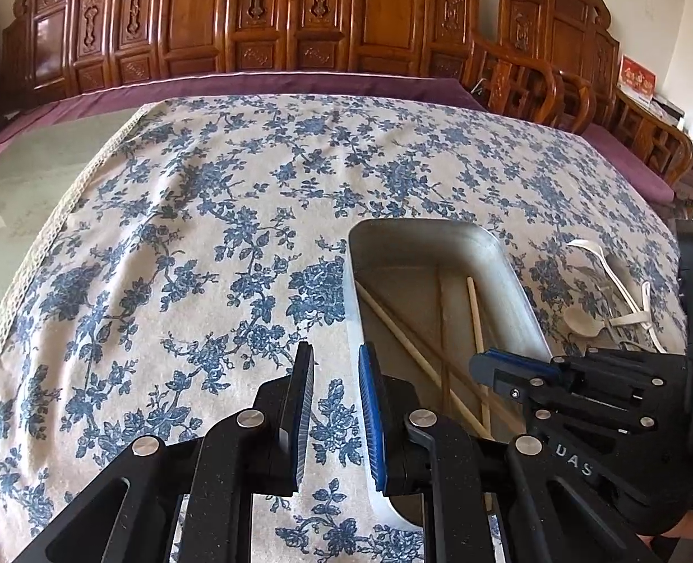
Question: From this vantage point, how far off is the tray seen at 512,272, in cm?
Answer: Roughly 23.6 centimetres from the viewpoint.

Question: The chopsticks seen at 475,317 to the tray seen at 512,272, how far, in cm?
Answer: Estimated: 5.0 centimetres.

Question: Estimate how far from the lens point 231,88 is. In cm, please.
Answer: Approximately 87.9 centimetres.

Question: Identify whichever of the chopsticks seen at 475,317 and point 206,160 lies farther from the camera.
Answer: My answer is point 206,160.

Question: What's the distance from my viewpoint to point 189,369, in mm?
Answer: I'd say 218 millimetres.

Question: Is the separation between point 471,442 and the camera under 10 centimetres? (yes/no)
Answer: Yes.

